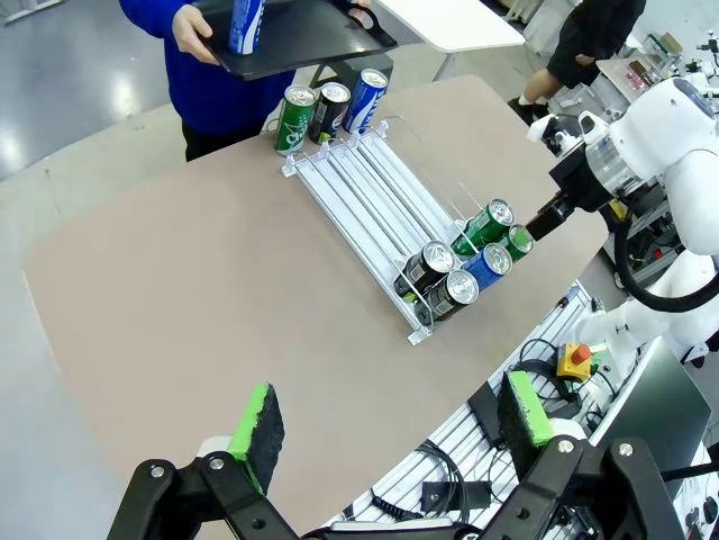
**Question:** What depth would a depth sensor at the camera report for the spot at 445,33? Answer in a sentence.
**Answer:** The range from the camera to the spot at 445,33 is 1131 mm.

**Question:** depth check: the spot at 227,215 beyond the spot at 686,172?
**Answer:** yep

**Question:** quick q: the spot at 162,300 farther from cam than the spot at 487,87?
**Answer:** nope

